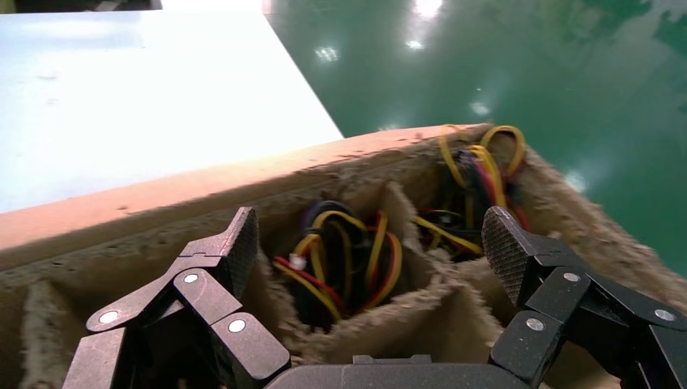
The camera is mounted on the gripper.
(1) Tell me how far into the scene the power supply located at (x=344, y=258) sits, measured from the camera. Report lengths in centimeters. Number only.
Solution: 22.1
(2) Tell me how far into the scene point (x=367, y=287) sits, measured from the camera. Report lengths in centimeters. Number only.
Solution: 21.7
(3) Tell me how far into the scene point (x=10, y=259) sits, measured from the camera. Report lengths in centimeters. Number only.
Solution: 14.5
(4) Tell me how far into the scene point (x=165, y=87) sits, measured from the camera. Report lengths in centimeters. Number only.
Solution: 62.9
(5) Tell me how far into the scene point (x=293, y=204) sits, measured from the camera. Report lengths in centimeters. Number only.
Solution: 20.4
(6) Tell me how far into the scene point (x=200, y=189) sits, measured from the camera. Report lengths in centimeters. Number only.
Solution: 18.5
